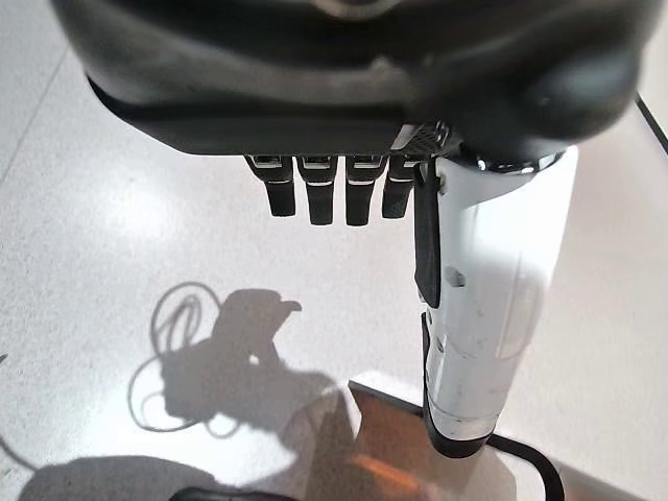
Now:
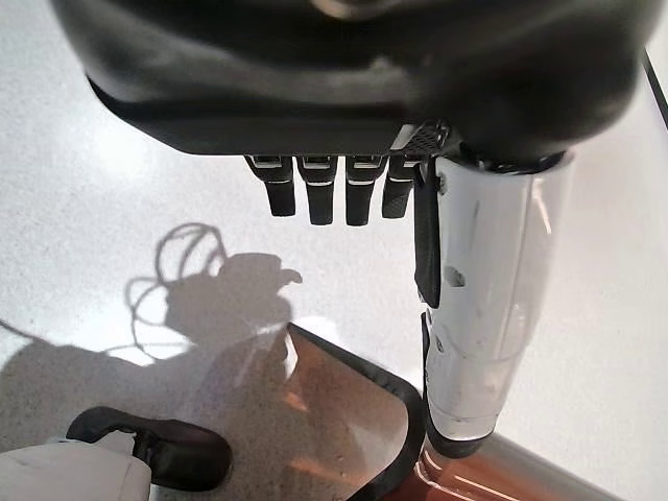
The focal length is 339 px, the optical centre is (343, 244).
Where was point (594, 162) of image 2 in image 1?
[608, 189]
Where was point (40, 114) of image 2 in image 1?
[116, 209]
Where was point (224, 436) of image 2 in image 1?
out of view
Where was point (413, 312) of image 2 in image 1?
hidden
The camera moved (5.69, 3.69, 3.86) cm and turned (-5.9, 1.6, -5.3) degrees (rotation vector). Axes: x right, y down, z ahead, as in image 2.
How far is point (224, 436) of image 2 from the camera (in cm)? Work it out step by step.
Same point in image 1: out of view, so can't triangulate
Estimated depth ≈ 42.7 cm
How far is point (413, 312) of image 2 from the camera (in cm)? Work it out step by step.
Same point in image 1: hidden, so can't triangulate
Estimated depth ≈ 59.1 cm
